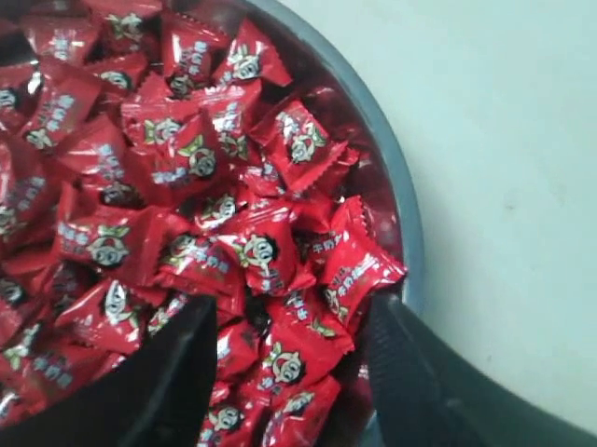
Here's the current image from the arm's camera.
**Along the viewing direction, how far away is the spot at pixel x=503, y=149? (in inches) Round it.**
It's roughly 9 in from the lens.

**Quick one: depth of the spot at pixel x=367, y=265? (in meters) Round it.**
Approximately 0.17 m.

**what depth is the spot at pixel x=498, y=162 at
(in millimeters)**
Somewhere near 215 mm.

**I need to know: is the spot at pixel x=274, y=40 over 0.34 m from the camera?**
No

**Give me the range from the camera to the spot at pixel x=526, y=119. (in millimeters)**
221 mm or so.

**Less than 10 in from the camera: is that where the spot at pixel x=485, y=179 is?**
Yes

